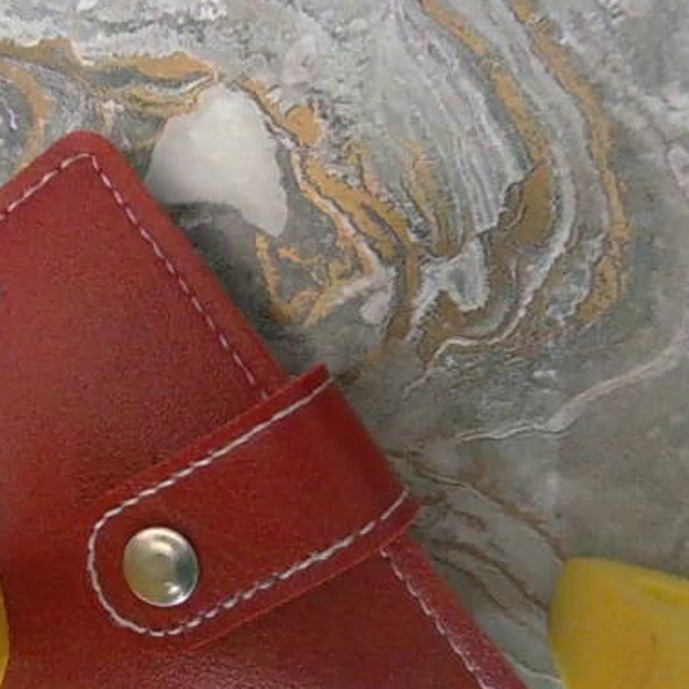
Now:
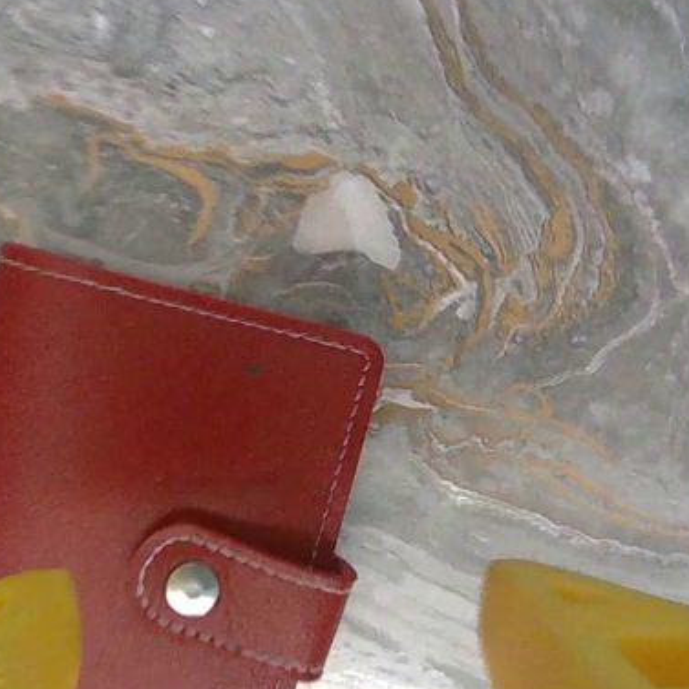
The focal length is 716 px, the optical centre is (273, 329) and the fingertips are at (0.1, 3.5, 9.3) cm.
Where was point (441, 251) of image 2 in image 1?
[347, 215]
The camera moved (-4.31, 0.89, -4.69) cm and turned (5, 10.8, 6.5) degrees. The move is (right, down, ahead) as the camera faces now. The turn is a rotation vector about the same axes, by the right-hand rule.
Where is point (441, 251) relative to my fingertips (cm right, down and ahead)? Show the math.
Match in image 1: (347, 215)
Lens distortion: small
With the camera's turn undone = (347, 215) rotated by (-5, -10.8, -6.5) degrees = (202, 278)
Parallax in x = 202 - 441 = -239 px
Pixels from centre = 202 - 273 = -71 px
Depth = (focal length * move right - pixels from centre * move ahead) / parallax = (716 * (-4.31) - (-71) * (-4.69)) / (-239) = (-3085.96 - 332.99) / (-239) = -3418.95 / (-239) = 14.3 cm
Right of the camera = (x - centre x) * depth / focal length = (441 - 273) * 14.3 / 716 = 3.4 cm
Down from the camera = (y - centre y) * depth / focal length = (251 - 329) * 14.3 / 716 = -1.6 cm
From the fingertips = (right, down, depth) - fingertips = (3.4, -1.6, 14.3) - (0.1, 3.5, 9.3) = (3.3, -5.1, 5.0) cm
Between the fingers? no
